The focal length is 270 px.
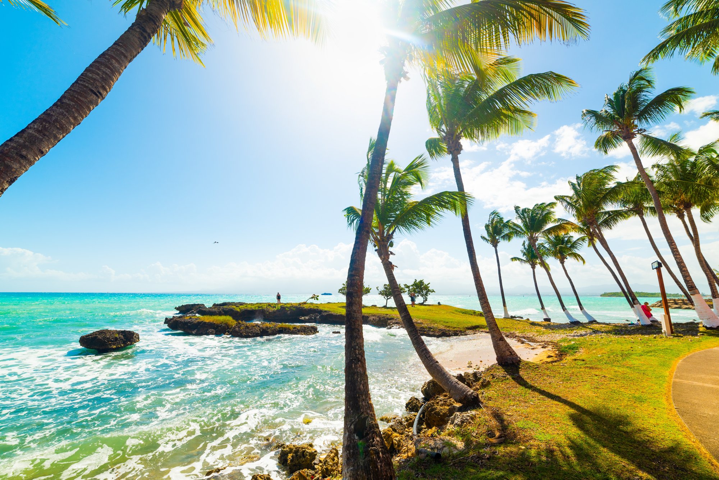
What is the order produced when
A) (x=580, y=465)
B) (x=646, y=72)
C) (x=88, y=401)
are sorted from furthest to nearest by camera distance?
(x=646, y=72), (x=88, y=401), (x=580, y=465)

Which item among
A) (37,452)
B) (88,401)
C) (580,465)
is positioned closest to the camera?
(580,465)

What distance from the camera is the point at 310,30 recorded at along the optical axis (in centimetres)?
633

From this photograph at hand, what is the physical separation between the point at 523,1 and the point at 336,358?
17.8 m

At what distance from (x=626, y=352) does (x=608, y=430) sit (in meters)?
7.82

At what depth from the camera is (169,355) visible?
18328 millimetres

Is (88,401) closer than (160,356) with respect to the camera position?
Yes

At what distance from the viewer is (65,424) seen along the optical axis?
8680 millimetres

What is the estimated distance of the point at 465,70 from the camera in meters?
7.04

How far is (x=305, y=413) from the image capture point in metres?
9.34

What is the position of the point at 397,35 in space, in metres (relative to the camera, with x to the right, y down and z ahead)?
(0.96, -5.17, 6.77)

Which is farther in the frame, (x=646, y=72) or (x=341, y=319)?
(x=341, y=319)

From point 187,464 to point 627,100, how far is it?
2583 centimetres

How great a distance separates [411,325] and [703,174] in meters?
21.8

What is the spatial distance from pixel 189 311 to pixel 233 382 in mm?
37084

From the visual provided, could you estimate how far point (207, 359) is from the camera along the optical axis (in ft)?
57.0

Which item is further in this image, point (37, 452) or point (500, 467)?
point (37, 452)

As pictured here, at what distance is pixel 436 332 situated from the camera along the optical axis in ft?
81.6

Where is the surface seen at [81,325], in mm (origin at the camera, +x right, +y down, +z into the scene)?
(-33182, 10180, 32031)

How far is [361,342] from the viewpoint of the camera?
4.79m

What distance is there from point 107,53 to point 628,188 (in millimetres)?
28057

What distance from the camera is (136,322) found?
3606cm

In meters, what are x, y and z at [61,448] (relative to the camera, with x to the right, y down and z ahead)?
(-8.15, 5.72, 7.34)
